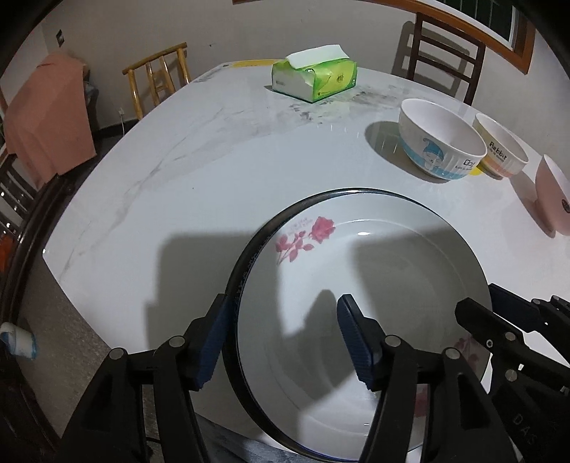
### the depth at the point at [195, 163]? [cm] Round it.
24 cm

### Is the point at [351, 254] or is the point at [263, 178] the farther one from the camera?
The point at [263, 178]

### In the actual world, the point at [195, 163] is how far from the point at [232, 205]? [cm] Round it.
9 cm

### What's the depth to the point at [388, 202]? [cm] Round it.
14 cm

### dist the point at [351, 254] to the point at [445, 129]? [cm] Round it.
24 cm

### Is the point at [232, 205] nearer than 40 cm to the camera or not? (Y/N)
Y

